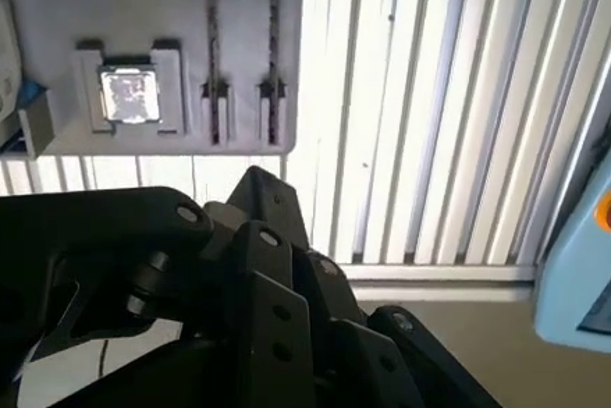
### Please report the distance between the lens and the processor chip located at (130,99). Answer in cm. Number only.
33.9

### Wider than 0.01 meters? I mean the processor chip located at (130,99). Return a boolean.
true

